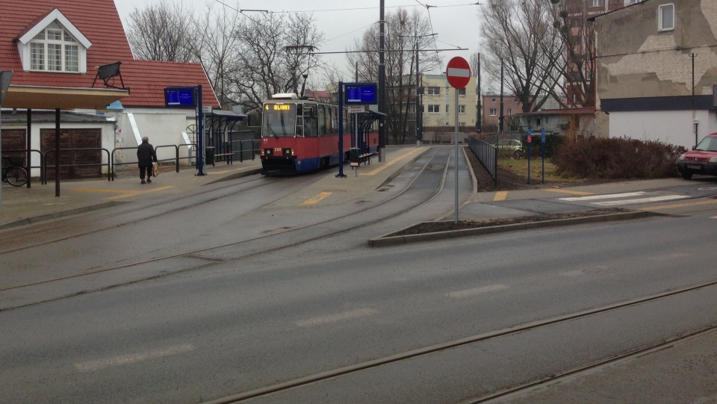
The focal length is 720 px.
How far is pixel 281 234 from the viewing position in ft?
46.6

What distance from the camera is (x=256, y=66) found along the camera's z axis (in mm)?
56031

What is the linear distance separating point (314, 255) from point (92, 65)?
24.3 metres

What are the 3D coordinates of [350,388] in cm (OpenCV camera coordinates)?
(-6, 144, 555)

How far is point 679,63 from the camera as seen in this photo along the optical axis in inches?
1382

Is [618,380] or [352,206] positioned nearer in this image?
[618,380]

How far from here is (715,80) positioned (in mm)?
33562

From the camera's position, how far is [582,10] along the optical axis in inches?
2211

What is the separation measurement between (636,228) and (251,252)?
25.7ft

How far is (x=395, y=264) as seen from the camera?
10.8 meters

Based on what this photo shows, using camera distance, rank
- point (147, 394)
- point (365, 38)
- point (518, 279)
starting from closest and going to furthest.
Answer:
1. point (147, 394)
2. point (518, 279)
3. point (365, 38)

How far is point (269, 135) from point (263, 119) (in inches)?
29.1

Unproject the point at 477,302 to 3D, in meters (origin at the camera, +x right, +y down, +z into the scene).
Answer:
(1.37, 1.15, 8.32)

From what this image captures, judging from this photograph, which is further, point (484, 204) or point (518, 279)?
point (484, 204)

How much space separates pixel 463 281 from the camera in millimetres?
9484

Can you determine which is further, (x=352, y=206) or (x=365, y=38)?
(x=365, y=38)

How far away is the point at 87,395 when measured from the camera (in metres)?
5.38

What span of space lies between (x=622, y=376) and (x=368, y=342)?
87.9 inches

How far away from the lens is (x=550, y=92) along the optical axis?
204ft

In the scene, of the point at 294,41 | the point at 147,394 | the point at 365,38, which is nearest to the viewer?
the point at 147,394

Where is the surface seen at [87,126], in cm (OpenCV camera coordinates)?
(-1081, -301, 2880)

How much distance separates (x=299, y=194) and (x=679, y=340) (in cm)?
1551

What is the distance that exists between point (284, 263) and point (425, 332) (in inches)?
172
